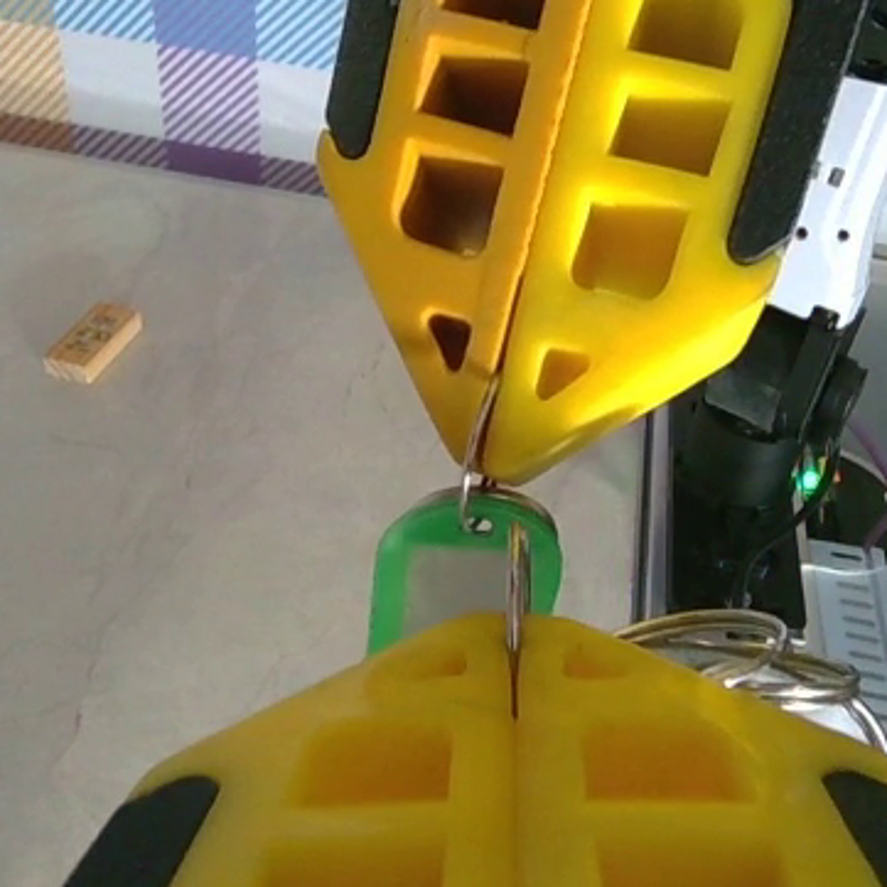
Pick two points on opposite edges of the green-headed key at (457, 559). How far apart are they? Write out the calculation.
Physical size ~ 2.1 cm
Edges: (375, 579), (557, 536)
Size in the image = sqrt((557 - 375)**2 + (579 - 536)**2) = 187 px
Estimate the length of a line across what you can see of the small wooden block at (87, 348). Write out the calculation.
Physical size ~ 6.3 cm
Edges: (59, 377), (129, 307)
Size in the image = sqrt((129 - 59)**2 + (377 - 307)**2) = 99 px
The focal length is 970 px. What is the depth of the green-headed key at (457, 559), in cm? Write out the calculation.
Distance = focal length * physical size / size in the image = 970 * 2.1 / 187 = 10.9 cm
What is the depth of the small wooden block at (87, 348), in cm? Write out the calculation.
Distance = focal length * physical size / size in the image = 970 * 6.3 / 99 = 61.7 cm
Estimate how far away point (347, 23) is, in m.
0.102
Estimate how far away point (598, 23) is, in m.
0.096
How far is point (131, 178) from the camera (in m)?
0.777
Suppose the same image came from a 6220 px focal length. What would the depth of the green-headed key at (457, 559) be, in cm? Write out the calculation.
Distance = focal length * physical size / size in the image = 6220 * 2.1 / 187 = 69.9 cm
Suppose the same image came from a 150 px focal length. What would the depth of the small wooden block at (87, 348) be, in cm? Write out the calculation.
Distance = focal length * physical size / size in the image = 150 * 6.3 / 99 = 9.5 cm
